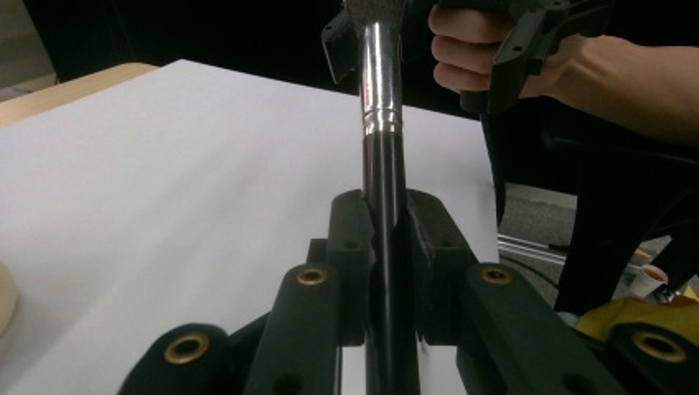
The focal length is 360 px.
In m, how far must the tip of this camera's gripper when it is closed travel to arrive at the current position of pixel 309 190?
0.23

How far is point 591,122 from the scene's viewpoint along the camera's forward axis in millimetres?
375

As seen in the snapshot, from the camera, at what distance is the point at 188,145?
0.37m

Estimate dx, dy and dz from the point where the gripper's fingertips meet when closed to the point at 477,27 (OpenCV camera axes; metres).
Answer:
(0.064, -0.106, 0.093)

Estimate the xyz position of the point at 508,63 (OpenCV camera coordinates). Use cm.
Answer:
(5.7, -4.9, 12.9)

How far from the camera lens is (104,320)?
0.686ft

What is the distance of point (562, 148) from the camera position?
14.12 inches

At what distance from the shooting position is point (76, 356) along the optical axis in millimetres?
191

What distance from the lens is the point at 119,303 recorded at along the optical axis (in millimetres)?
219

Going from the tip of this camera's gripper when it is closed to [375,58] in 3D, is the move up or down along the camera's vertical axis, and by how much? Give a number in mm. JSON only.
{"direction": "up", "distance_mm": 47}

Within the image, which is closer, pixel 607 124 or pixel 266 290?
pixel 266 290

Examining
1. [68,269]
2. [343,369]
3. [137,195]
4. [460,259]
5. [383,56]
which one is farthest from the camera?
[137,195]

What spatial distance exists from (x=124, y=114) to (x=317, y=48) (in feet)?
2.43

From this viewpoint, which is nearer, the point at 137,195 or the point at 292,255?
the point at 292,255

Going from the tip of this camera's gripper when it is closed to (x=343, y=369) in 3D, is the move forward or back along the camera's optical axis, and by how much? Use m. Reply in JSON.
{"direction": "forward", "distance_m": 0.090}

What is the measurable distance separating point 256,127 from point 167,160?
0.11 meters

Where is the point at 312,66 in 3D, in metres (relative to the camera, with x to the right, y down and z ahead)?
(-0.116, -0.398, 1.082)

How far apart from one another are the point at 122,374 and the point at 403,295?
18.3 cm

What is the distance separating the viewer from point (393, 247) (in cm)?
8.1

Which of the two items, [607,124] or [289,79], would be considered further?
[289,79]

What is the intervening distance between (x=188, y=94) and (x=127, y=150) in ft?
0.49

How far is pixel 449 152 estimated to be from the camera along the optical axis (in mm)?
426

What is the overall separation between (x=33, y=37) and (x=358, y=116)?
1.58 meters

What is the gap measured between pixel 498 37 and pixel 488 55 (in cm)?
1.4

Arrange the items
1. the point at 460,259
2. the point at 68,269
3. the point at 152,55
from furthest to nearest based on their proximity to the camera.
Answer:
1. the point at 152,55
2. the point at 68,269
3. the point at 460,259

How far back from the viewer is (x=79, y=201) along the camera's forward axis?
28.6 centimetres

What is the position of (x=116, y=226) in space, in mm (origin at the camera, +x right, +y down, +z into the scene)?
(-178, 22, 270)
